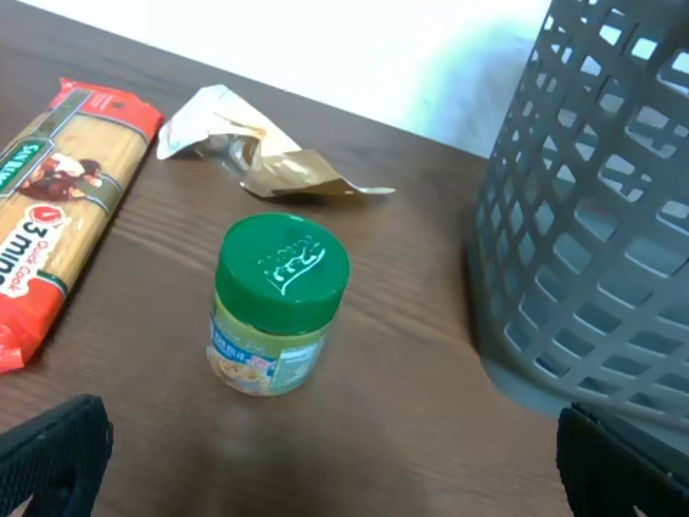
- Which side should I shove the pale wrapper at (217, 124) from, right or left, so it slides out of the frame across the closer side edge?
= right
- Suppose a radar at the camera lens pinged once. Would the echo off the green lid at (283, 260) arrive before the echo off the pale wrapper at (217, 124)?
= yes
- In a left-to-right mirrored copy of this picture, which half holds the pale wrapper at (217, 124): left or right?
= right
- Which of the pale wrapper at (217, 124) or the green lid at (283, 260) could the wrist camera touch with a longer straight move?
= the pale wrapper
